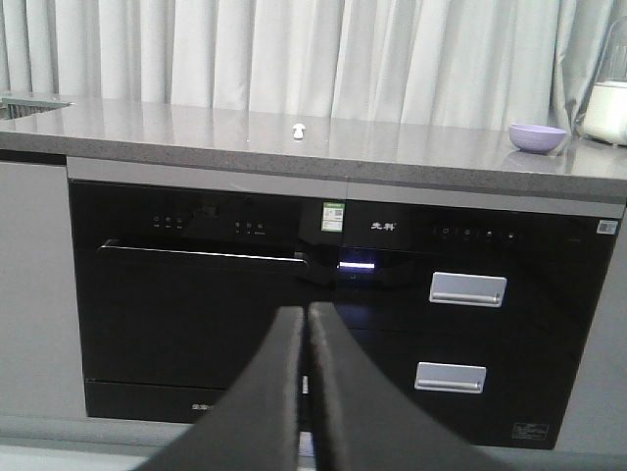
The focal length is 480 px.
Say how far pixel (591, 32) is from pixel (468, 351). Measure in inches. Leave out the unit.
42.3
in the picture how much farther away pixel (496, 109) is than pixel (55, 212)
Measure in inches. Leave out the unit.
21.5
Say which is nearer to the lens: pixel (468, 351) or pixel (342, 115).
pixel (468, 351)
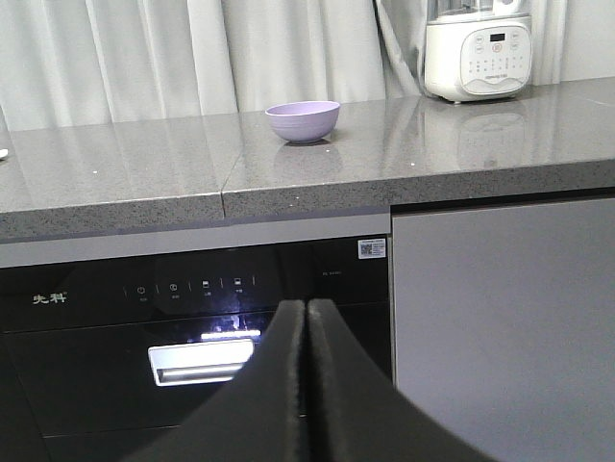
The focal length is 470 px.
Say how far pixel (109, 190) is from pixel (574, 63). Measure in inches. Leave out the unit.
43.9
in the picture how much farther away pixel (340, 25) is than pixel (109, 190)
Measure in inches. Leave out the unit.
19.1
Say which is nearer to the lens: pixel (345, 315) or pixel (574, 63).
pixel (345, 315)
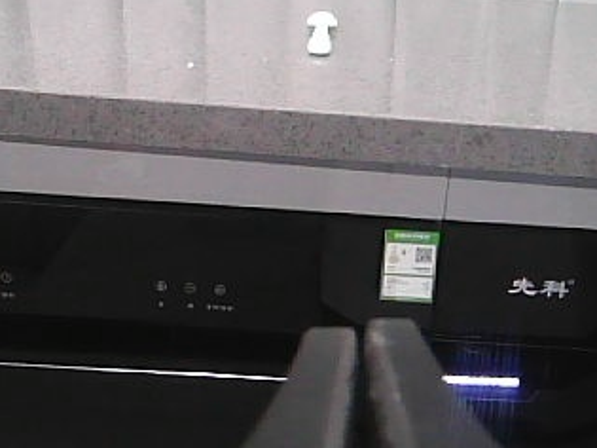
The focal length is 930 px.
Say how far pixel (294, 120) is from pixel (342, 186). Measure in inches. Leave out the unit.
2.8
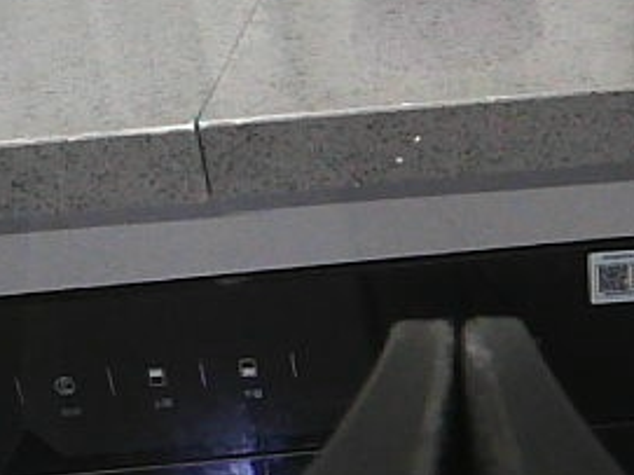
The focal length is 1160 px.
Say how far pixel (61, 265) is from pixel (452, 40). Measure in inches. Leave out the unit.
8.9
